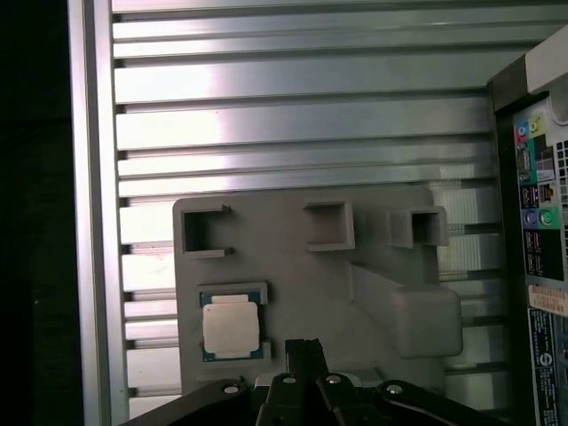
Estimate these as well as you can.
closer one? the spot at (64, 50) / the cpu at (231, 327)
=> The cpu at (231, 327)
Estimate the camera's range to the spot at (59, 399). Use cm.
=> Around 110.5 cm
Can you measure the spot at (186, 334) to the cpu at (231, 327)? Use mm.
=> Around 42 mm
